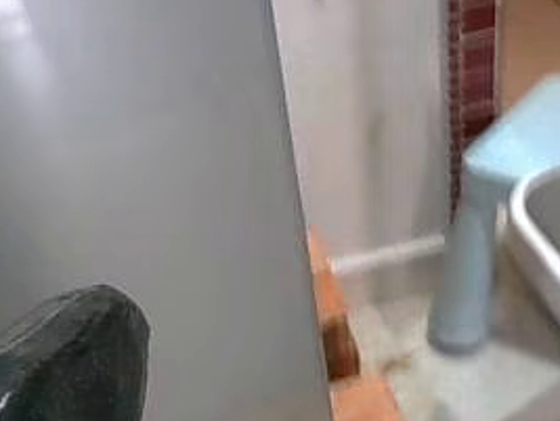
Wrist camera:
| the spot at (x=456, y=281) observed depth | 42.0 in |
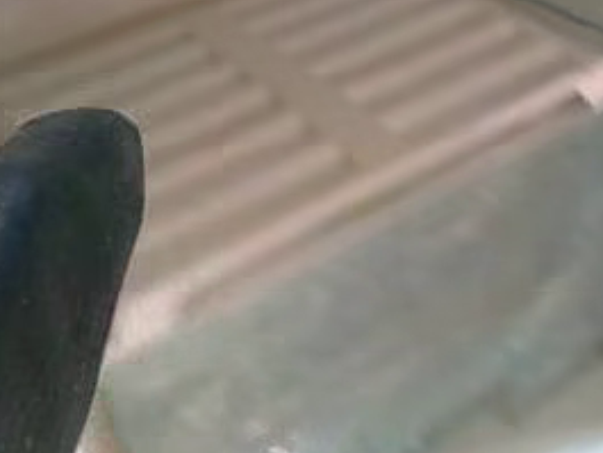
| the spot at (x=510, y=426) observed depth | 22.6 in |
